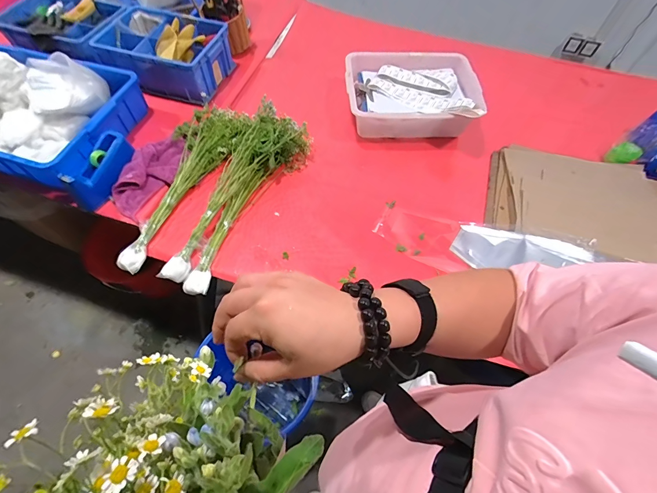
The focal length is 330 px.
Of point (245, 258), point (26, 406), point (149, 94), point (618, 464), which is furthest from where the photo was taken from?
point (26, 406)

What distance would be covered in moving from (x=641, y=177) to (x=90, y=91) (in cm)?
163.9

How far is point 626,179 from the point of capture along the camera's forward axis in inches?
38.32

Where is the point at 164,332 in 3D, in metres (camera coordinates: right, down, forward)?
(-0.752, 0.395, 1.535)

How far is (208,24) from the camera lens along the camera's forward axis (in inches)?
45.12

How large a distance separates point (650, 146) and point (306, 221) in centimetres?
104.7

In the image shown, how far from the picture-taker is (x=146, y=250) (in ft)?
2.72

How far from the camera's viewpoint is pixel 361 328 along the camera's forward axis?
279 mm

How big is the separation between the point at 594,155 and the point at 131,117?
162.0 cm

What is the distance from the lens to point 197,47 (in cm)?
107.5

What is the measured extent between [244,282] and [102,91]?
3.429 feet

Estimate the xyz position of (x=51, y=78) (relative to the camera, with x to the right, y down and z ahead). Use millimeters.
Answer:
(-792, -482, 957)

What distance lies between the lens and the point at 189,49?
3.446ft

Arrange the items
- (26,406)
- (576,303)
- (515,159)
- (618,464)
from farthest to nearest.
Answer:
1. (26,406)
2. (515,159)
3. (576,303)
4. (618,464)

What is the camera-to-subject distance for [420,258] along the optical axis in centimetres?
86.2

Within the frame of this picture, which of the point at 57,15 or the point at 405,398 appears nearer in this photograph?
the point at 405,398

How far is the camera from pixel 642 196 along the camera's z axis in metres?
0.95

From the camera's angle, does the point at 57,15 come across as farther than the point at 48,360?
No

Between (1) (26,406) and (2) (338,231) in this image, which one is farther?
(1) (26,406)

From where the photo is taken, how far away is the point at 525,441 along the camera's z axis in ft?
0.73

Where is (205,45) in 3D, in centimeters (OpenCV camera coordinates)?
(-38.5, -63.1, 105.0)

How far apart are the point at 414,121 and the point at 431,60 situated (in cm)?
27.6

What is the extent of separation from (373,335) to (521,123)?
1.14 m
